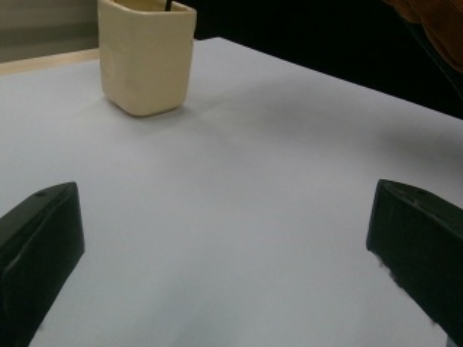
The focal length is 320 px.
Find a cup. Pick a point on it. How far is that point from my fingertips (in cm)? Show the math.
Where the fingertips would meet: at (220, 194), depth: about 11.4 cm
Cup: at (145, 55), depth: about 30.6 cm
Ahead = object depth - fingertip depth = 30.6 - 11.4 = 19.2 cm
Right of the fingertips: about -5.7 cm
Down from the fingertips: about -12.3 cm
Total distance = sqrt(ahead^2 + right^2 + down^2) = sqrt(19.2^2 + (-5.7)^2 + (-12.3)^2) = 23.5 cm
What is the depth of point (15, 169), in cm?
25.6
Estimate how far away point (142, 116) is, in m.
0.349
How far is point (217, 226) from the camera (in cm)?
23.7
